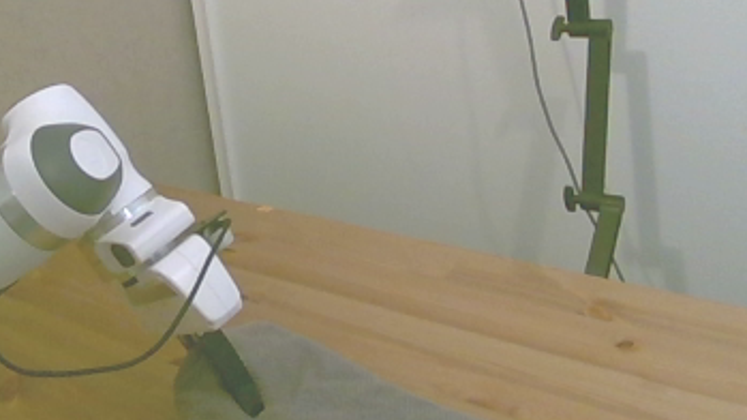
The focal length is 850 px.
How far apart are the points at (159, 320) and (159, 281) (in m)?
0.07
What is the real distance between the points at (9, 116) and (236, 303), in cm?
25.8
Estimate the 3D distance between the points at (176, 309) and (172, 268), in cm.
6.6
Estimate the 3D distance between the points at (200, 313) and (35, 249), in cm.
14.3
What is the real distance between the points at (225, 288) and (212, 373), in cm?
13.3
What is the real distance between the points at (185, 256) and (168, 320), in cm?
10.8
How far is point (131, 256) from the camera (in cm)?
70.7
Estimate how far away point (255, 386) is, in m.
0.77
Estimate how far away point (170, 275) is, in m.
0.69
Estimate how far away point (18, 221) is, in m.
0.66
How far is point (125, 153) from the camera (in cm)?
77.2
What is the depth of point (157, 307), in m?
0.78
